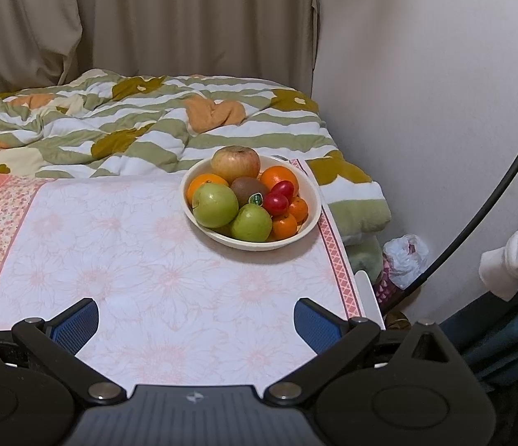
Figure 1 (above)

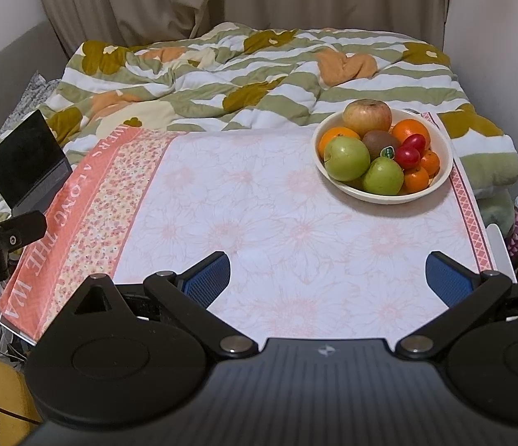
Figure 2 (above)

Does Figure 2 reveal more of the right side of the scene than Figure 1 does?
no
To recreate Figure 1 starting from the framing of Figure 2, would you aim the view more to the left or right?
right
